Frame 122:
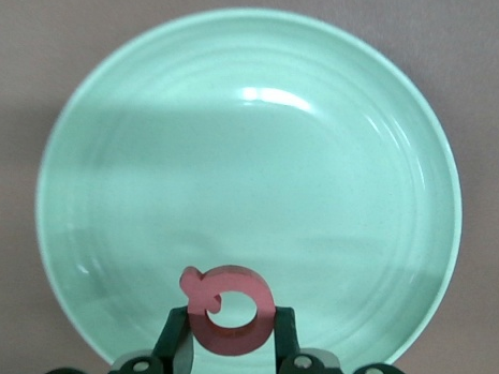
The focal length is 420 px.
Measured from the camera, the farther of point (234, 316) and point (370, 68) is point (234, 316).
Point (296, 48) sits 18.6 cm from the camera.
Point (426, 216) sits 19.9 cm from the camera.
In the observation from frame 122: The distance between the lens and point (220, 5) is 19.4 cm.
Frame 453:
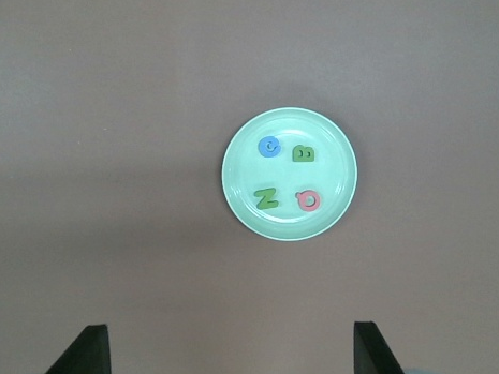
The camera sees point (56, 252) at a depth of 66.4 cm.
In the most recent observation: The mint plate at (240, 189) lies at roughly 63.1 cm from the camera.
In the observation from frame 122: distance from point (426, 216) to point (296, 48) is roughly 10.1 cm
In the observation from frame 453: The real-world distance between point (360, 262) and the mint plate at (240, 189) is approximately 22.2 cm.
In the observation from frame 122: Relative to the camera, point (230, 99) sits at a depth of 20.1 cm.
